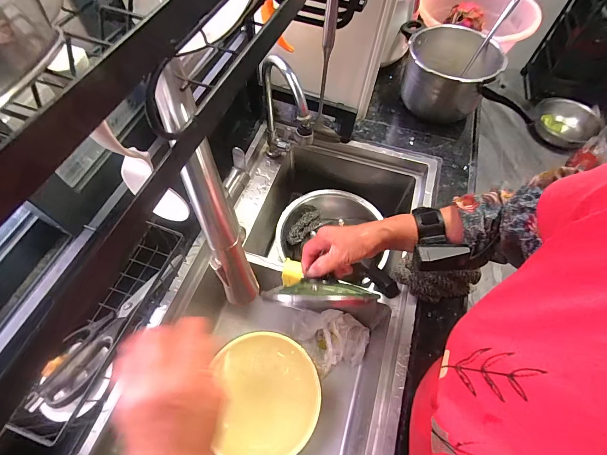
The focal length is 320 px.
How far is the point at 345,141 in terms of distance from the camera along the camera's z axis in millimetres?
748

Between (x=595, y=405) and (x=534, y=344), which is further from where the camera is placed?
(x=534, y=344)

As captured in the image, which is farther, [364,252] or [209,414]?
[364,252]

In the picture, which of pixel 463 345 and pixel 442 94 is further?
pixel 442 94

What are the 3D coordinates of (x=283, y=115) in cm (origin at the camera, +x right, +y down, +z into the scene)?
(-5.0, -28.0, 78.8)

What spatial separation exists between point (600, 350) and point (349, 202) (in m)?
0.69

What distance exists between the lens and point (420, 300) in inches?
22.42

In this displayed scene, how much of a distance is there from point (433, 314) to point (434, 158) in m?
0.36

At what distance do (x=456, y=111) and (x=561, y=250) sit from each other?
1.902ft

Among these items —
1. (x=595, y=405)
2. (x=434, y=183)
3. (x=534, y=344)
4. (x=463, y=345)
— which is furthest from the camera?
(x=434, y=183)

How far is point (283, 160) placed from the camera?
77.3 centimetres

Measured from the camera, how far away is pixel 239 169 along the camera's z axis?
58.4 centimetres

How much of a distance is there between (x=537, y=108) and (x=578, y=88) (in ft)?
0.63

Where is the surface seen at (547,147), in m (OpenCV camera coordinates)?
(1.235, -0.404, 1.597)

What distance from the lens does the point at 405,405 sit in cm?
49.4

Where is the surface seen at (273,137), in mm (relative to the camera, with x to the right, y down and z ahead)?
(-70, -208, 729)

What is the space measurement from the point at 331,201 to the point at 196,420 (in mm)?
670

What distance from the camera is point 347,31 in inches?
24.22

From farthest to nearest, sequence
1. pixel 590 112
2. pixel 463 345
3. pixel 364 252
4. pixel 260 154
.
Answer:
pixel 590 112 > pixel 260 154 > pixel 364 252 > pixel 463 345

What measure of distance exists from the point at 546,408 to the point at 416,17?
0.89m

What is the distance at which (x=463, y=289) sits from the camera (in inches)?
21.95

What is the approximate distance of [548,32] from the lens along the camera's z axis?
1.70 metres

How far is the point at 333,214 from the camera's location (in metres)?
0.89
